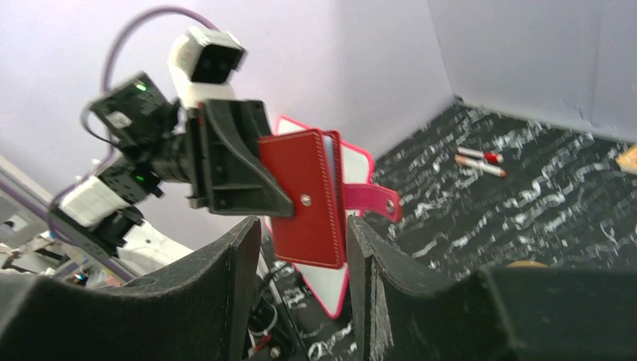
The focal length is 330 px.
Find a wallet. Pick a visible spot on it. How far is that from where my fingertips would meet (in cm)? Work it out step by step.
Where the fingertips would meet: at (301, 222), depth ≈ 14.9 cm
Wallet: at (301, 158), depth ≈ 23.8 cm
Forward = object depth - fingertip depth = 23.8 - 14.9 = 8.9 cm
Right of the fingertips ≈ -0.5 cm
Down from the fingertips ≈ -3.6 cm
Distance = √(forward² + right² + down²) = √(8.9² + (-0.5)² + (-3.6)²) = 9.6 cm
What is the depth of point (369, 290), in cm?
7.9
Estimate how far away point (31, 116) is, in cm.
62.9
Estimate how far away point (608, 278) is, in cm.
3.3
